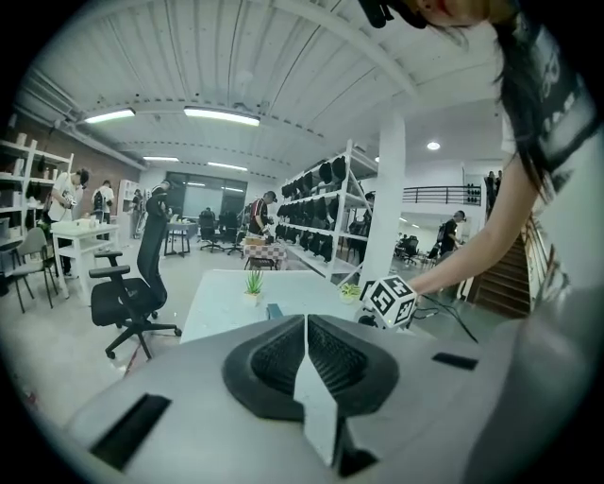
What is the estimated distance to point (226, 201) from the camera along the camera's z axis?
441.1 cm

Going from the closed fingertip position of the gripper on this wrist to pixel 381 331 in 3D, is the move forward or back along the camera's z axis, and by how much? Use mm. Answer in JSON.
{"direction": "back", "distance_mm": 36}

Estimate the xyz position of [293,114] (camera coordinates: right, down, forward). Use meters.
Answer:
(-0.181, -2.201, 1.959)

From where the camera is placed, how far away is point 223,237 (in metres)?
3.654

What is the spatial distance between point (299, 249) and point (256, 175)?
3.795 meters

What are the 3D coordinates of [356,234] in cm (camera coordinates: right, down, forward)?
(65.0, -9.6, 169.0)

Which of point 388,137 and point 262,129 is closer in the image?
point 388,137

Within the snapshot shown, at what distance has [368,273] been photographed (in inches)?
60.81

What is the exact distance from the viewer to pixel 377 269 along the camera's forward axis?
4.899 feet

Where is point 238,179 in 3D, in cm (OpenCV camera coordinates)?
(-226.4, -220.8, 444.7)

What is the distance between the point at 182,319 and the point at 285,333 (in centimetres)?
173.6

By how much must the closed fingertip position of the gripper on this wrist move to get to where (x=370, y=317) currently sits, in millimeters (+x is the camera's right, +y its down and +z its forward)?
(155, 128, 195)

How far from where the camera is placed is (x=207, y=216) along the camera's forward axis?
11.197 ft

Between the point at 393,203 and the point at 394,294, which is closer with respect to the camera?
the point at 394,294

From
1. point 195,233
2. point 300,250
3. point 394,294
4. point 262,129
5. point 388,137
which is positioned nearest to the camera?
point 394,294

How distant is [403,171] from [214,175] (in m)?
5.357

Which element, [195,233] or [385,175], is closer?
[385,175]

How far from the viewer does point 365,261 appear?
5.141 ft

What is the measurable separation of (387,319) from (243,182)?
533.5 centimetres

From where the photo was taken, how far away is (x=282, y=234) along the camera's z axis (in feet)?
8.697

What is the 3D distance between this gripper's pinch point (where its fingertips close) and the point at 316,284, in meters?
0.630

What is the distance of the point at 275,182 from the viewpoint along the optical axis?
4917 millimetres

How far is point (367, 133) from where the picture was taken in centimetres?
209.6

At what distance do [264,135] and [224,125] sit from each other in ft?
2.994

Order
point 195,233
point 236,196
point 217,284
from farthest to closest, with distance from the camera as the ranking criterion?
point 236,196 → point 195,233 → point 217,284

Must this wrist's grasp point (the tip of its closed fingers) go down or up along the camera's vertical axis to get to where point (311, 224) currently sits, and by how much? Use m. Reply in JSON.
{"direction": "up", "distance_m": 0.331}

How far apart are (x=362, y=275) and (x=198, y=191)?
214.47 inches
